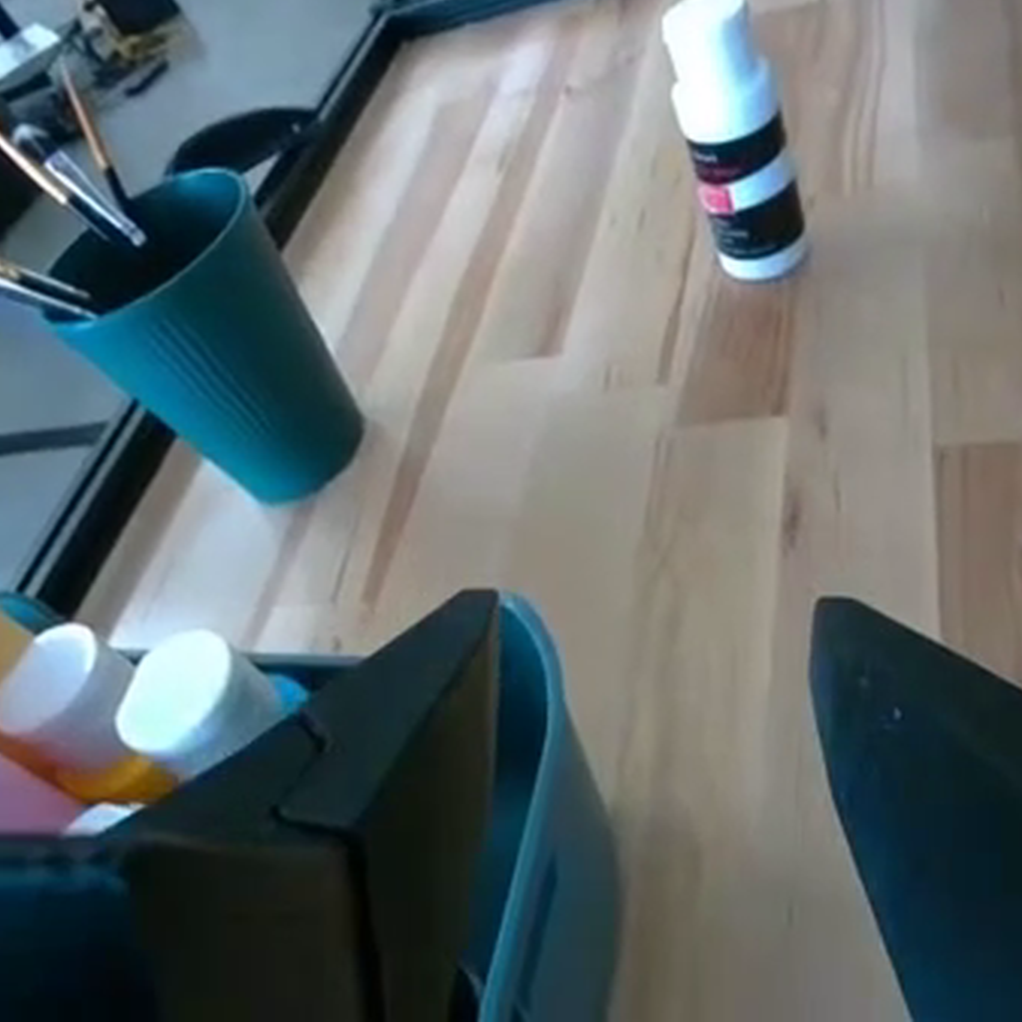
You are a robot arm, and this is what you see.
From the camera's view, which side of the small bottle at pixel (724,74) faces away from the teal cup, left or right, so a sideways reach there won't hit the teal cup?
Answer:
right
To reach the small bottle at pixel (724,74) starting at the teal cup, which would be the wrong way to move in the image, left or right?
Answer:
left
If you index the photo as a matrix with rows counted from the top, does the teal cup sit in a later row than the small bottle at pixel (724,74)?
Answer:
yes
